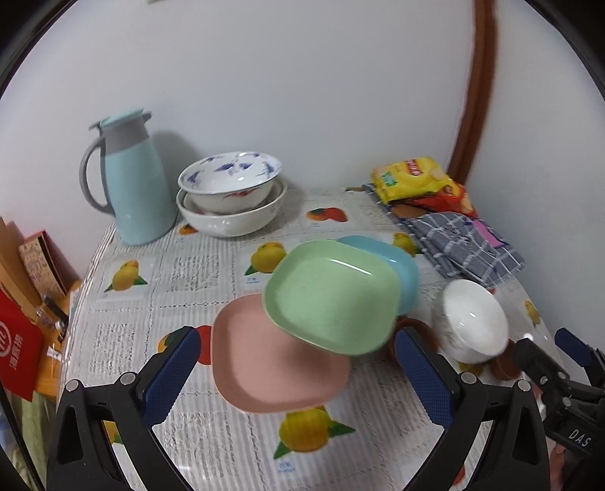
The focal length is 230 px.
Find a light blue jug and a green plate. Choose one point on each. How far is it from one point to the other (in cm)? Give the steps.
Light blue jug: pixel (141, 205), depth: about 32.4 cm
Green plate: pixel (331, 294), depth: about 27.6 cm
Gap in the image plane: about 33.6 cm
Depth gap = 32.4 - 27.6 = 4.8 cm
Distance = sqrt(gap in the image plane^2 + depth gap^2) = sqrt(33.6^2 + 4.8^2) = 33.9 cm
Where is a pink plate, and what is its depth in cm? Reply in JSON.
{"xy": [263, 369], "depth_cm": 23.7}
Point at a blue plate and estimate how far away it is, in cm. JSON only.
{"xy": [404, 264], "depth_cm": 34.4}
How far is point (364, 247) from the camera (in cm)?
36.8
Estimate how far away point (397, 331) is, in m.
0.257
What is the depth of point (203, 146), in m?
0.413
